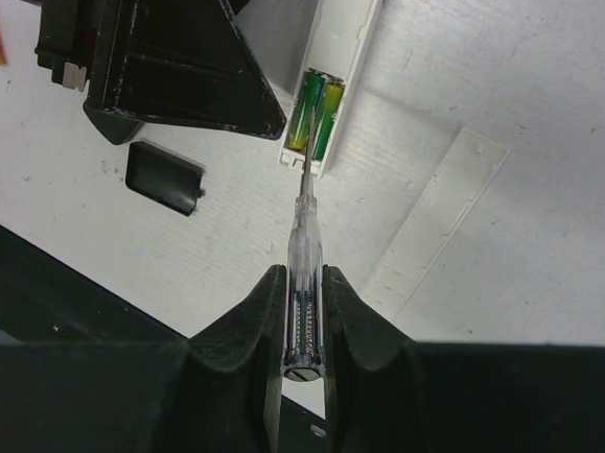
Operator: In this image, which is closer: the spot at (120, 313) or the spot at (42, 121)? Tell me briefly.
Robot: The spot at (42, 121) is closest.
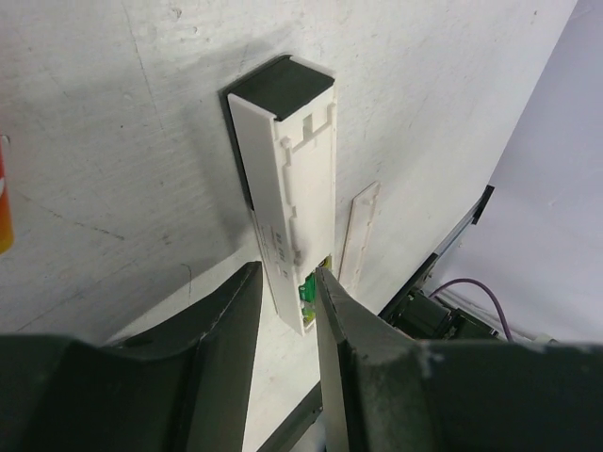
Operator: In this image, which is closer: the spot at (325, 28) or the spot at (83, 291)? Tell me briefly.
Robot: The spot at (83, 291) is closest.
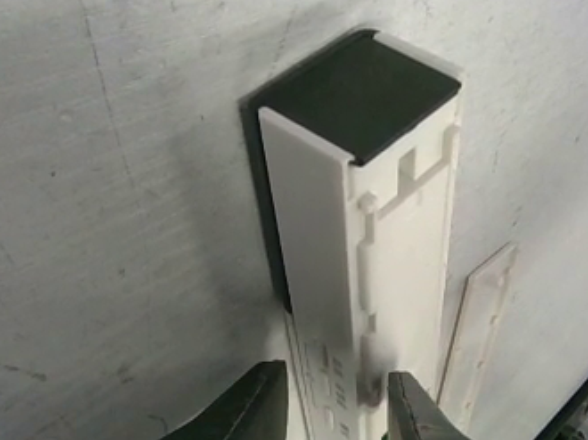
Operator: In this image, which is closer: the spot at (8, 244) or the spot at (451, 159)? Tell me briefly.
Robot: The spot at (8, 244) is closest.
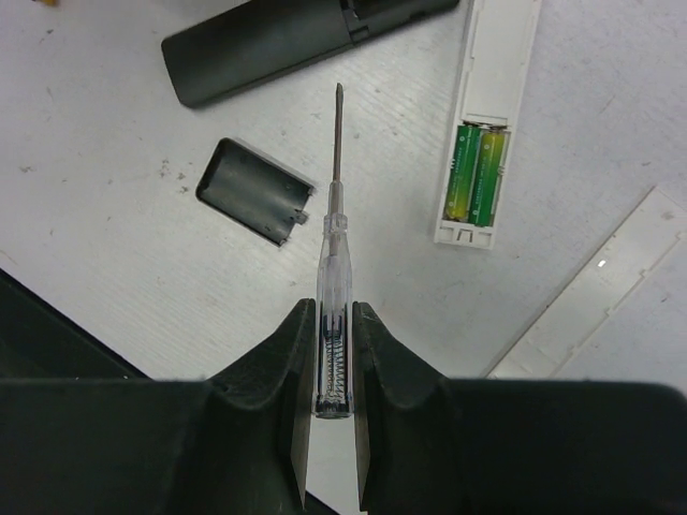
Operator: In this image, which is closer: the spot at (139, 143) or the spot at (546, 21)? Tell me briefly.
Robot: The spot at (546, 21) is closest.
